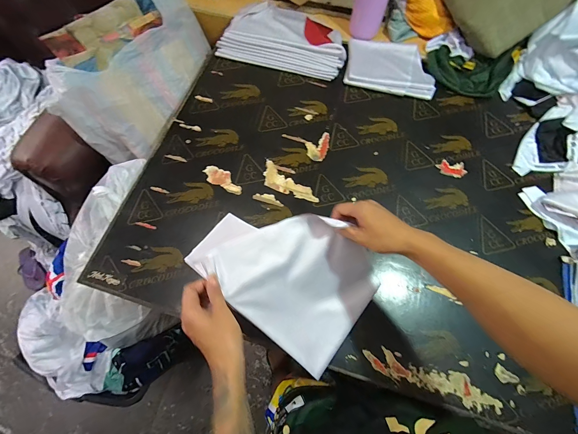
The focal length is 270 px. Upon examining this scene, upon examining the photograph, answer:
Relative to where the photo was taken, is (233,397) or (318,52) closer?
(233,397)

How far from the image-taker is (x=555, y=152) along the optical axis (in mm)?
695

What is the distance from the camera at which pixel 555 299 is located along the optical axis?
310 mm

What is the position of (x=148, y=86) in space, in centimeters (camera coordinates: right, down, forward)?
(-39.1, -36.2, 73.4)

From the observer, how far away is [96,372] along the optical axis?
78.0 centimetres

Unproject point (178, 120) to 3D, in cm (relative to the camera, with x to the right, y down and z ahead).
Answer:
(-29.7, -26.1, 71.4)

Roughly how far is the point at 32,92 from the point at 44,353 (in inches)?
35.77

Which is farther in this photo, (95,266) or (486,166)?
(486,166)

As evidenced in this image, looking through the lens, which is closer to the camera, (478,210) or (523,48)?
(478,210)

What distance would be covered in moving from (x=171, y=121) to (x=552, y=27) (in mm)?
1029

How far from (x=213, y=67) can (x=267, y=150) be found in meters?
0.328

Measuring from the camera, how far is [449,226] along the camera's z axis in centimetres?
62.2

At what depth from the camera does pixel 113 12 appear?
26.95 inches

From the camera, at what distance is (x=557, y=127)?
703 mm

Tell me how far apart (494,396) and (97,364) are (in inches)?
38.92

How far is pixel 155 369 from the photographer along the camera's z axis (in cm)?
77.6

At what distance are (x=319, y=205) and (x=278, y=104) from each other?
0.320 metres

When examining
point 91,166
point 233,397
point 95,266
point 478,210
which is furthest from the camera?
point 91,166

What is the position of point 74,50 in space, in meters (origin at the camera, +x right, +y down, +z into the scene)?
(-0.530, -0.410, 0.653)

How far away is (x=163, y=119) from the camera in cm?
78.0

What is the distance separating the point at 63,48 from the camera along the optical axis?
63.7cm

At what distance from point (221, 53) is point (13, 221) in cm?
96.3

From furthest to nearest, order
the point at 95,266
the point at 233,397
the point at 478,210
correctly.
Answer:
the point at 478,210, the point at 95,266, the point at 233,397
